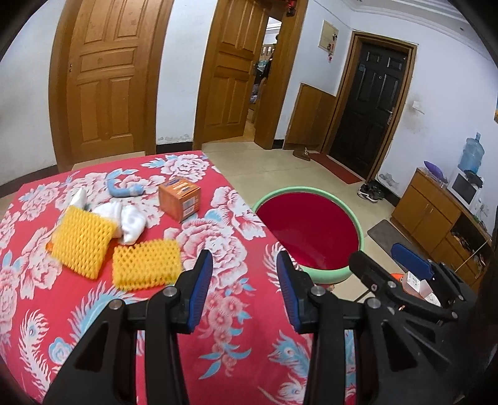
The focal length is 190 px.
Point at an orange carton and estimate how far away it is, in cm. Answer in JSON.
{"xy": [180, 199], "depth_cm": 24.1}
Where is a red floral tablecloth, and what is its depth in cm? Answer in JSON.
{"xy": [237, 315], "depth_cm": 17.5}
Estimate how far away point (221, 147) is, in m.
1.97
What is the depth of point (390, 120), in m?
1.65
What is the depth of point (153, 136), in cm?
141.7
